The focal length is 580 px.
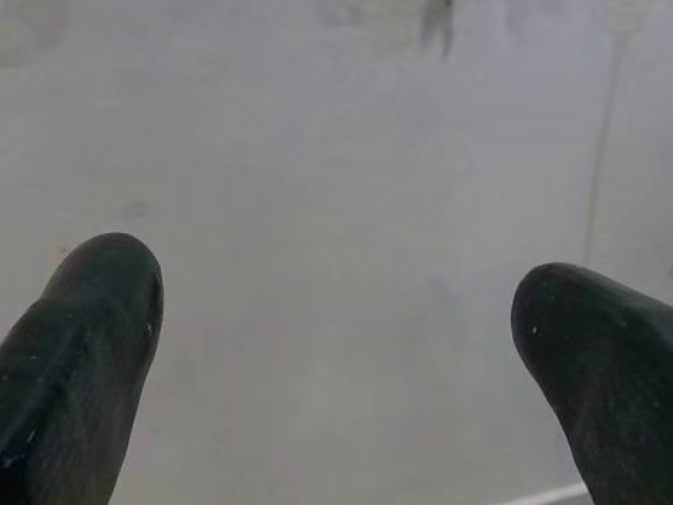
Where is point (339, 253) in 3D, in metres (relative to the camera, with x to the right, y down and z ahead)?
(0.003, 0.002, 0.582)

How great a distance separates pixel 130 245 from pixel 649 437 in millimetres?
79

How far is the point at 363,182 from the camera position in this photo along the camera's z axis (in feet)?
1.807

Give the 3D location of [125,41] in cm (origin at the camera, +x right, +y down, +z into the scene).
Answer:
(-16.2, -16.2, 43.6)

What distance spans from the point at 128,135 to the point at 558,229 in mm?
459

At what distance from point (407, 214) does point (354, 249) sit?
0.063m

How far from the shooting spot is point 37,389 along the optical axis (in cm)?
6.0

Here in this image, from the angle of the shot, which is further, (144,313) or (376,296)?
(376,296)

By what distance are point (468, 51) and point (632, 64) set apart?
178 millimetres

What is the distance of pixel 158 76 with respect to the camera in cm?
45.4

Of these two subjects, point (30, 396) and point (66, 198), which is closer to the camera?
point (30, 396)

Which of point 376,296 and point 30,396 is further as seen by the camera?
point 376,296

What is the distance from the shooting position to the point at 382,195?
564 mm

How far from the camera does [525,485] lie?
0.870 meters

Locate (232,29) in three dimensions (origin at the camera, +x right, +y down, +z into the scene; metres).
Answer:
(-0.082, -0.177, 0.453)

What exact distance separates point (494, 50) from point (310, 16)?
0.569 feet

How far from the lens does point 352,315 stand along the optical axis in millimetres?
623

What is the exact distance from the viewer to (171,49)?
1.467 ft

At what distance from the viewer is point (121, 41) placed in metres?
0.435

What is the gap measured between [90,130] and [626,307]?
1.509ft

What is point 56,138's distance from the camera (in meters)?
0.456

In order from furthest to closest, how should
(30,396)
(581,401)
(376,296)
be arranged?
(376,296)
(581,401)
(30,396)

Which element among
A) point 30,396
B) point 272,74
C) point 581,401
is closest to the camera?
point 30,396
